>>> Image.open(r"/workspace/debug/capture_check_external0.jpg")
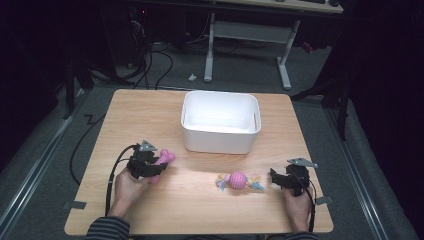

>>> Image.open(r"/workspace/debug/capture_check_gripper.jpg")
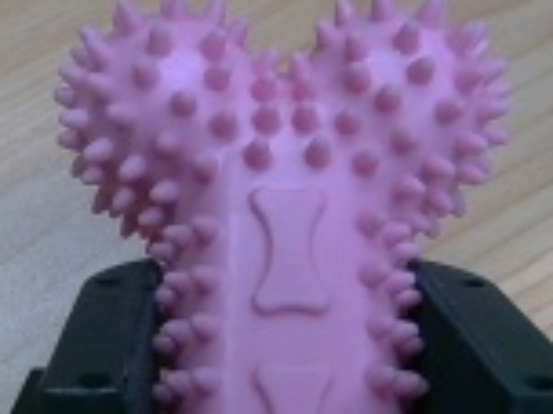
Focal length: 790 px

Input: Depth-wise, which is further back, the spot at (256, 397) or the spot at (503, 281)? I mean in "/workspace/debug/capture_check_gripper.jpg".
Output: spot at (503, 281)
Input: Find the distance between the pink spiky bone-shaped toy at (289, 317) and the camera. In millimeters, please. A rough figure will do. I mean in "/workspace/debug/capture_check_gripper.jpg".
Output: 77
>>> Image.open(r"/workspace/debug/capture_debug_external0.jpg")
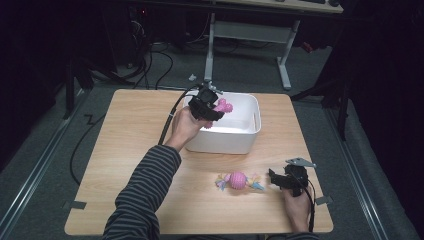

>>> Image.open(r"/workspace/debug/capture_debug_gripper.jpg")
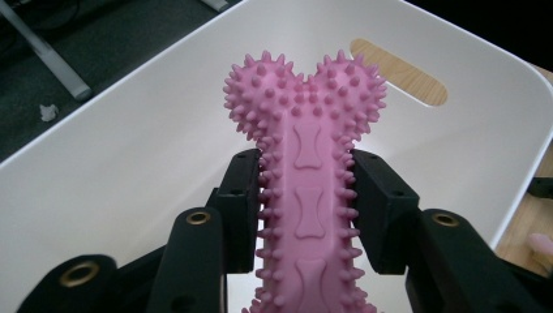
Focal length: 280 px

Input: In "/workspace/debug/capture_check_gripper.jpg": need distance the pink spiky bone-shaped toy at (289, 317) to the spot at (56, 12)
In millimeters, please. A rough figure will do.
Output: 125
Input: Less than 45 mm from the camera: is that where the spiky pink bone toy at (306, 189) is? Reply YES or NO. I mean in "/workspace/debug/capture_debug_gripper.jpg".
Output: NO.
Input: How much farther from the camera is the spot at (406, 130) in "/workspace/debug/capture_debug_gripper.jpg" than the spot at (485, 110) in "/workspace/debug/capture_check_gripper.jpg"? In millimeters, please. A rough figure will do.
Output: 153
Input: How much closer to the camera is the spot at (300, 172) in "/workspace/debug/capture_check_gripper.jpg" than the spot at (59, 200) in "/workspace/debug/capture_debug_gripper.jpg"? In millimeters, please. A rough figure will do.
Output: 78
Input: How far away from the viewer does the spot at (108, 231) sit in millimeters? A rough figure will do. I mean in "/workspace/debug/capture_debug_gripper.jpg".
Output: 204
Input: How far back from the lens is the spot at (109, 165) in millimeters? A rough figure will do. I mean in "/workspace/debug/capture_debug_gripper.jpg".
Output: 179
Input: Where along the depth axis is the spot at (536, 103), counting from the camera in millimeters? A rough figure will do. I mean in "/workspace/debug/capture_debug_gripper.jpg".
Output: 149
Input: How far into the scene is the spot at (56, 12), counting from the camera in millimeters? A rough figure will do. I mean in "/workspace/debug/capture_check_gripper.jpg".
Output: 177
